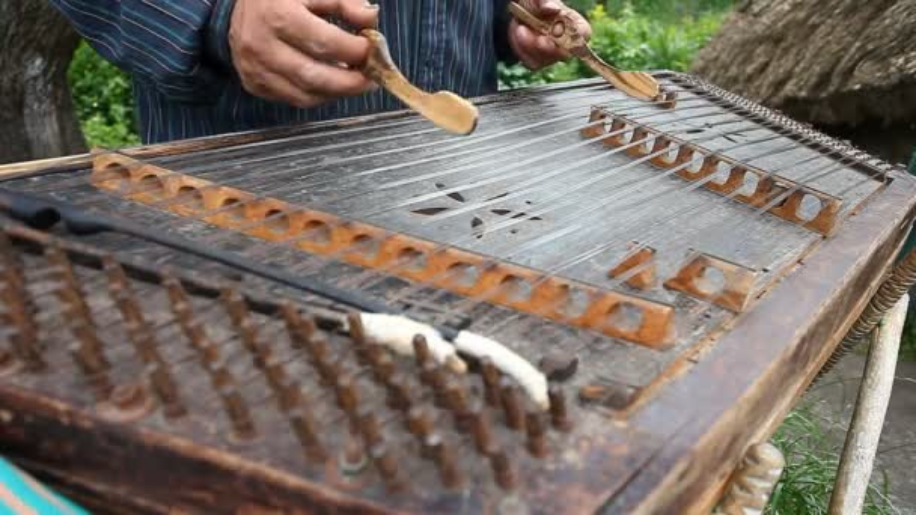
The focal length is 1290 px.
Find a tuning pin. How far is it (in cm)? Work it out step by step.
Location: (164, 389)
Edges: (152, 363), (178, 416)
Apparent size = √((178 − 152)² + (416 − 363)²) = 59 px
Physical size ≈ 2.5 cm
Distance from the camera = focal length × physical size / apparent size = 1290 × 2.5 / 59 = 54.7 cm
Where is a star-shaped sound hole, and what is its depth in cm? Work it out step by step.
Location: (484, 213)
Edges: (413, 210), (543, 220)
Apparent size = √((543 − 413)² + (220 − 210)²) = 130 px
Physical size ≈ 8.3 cm
Distance from the camera = focal length × physical size / apparent size = 1290 × 8.3 / 130 = 82.4 cm
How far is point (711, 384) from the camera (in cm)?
63.0
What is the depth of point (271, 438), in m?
0.544
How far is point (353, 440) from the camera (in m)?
0.541
